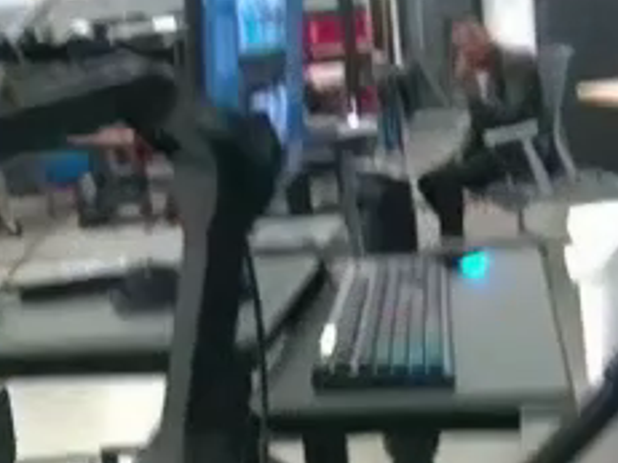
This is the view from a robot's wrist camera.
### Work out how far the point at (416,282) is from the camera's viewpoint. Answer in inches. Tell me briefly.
Somewhere near 49.6 inches.

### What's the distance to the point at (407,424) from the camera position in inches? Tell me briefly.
The camera is 36.3 inches from the point at (407,424).

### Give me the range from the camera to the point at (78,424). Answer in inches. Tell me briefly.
I'd say 120.7 inches.

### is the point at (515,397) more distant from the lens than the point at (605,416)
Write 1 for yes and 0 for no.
1

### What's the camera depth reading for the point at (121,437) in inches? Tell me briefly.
Depth: 114.3 inches.

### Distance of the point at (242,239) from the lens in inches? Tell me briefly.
Close to 24.0 inches.

